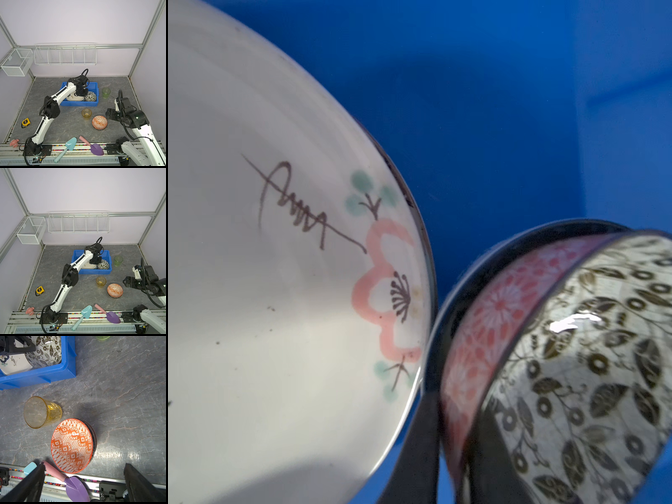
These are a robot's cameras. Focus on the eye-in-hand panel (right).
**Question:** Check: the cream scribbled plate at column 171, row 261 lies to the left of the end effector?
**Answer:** yes

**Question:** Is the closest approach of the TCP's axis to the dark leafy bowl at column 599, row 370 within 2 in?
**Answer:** no

